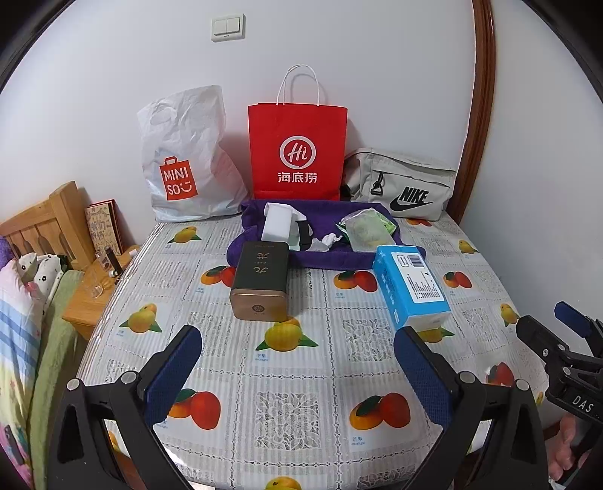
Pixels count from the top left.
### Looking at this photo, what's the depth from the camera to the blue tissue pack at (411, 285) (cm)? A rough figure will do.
approximately 33 cm

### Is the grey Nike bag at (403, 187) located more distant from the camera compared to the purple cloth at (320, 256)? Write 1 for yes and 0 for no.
1

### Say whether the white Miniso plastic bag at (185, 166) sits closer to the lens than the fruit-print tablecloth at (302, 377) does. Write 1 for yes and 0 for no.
0

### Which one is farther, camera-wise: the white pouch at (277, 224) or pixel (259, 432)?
the white pouch at (277, 224)

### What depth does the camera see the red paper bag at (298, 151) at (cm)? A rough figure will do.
approximately 50 cm

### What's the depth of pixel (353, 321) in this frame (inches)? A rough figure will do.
approximately 14 in

